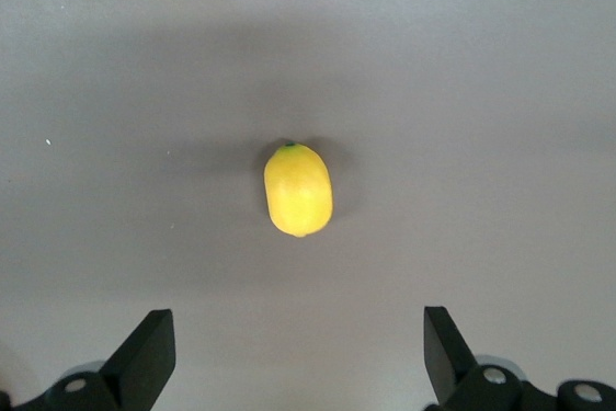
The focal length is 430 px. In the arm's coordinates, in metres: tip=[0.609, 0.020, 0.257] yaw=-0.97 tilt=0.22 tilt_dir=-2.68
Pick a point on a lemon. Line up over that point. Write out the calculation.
Lemon: at (296, 175)
Going straight down, the gripper lands at: (321, 133)
Error right in the image ≈ -0.021 m
Error up in the image ≈ -0.023 m
Image right, in the arm's axes = (cos(yaw), sin(yaw)) = (cos(-0.97), sin(-0.97)) = (0.565, -0.825)
Image up, in the arm's axes = (-sin(yaw), cos(yaw)) = (0.825, 0.565)
Move = error right × image right + error up × image up = -0.021 × (0.565, -0.825) + (-0.023) × (0.825, 0.565) = (-0.031, 0.004) m
Target = tip + move = (0.609, 0.020) + (-0.031, 0.004) = (0.578, 0.024) m
Distance to move = √((-0.031)² + 0.004²) = 0.031 m
Already lined up (within 0.02 m)? 0.031 ≥ 0.02, so no
